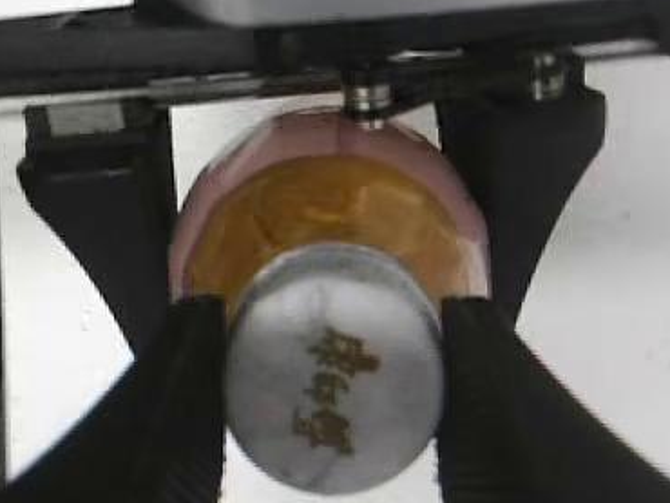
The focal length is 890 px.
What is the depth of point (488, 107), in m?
0.178
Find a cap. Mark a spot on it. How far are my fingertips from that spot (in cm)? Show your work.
Where the fingertips would meet: at (336, 367), depth ≈ 12.1 cm
Cap: at (334, 386), depth ≈ 11.6 cm
Ahead = object depth − fingertip depth = 11.6 − 12.1 = -0.5 cm
Right of the fingertips ≈ 0.0 cm
Down from the fingertips ≈ 0.1 cm
Straight-line distance = √(ahead² + right² + down²) = √((-0.5)² + 0.0² + 0.1²) = 0.5 cm
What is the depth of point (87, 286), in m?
0.330
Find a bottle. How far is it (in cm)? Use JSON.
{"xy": [330, 228], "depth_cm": 14.2}
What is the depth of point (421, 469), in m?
0.348
